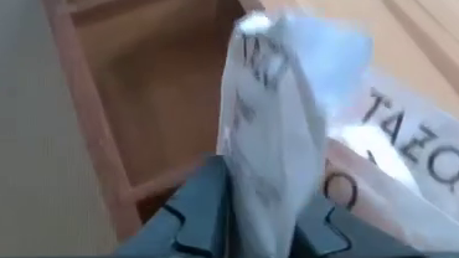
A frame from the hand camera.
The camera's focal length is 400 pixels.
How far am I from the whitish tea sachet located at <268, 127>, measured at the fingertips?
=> ~4 cm
